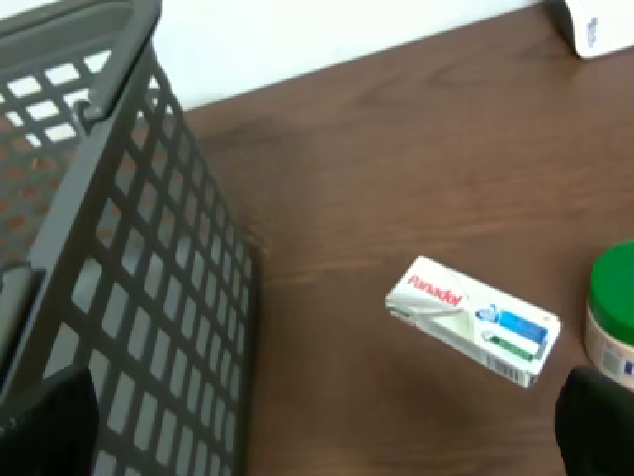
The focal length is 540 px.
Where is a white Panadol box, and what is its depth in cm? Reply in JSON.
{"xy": [476, 318], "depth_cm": 39.0}
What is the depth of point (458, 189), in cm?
51.6
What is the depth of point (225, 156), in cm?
66.6
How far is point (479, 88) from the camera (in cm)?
60.1
